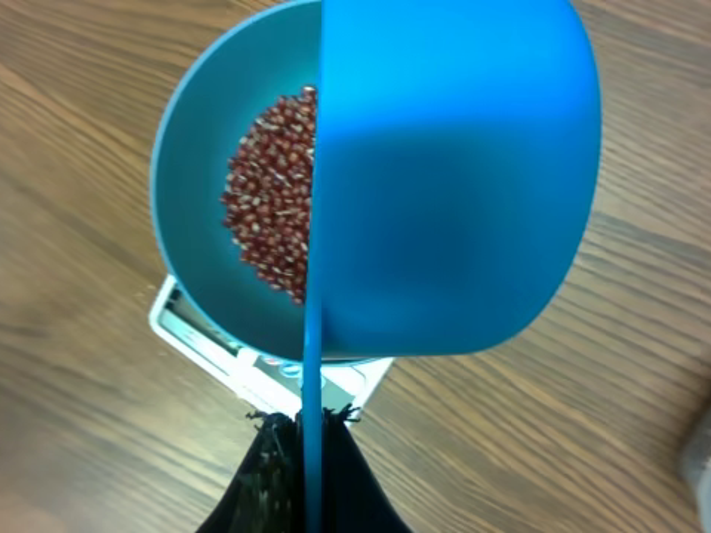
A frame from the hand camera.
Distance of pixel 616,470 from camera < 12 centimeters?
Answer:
No.
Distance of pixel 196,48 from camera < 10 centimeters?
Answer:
No.
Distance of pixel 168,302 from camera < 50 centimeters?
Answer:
Yes.
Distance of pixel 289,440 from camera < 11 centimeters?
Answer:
Yes.
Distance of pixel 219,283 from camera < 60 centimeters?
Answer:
Yes.
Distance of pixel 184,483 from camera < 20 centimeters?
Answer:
No.
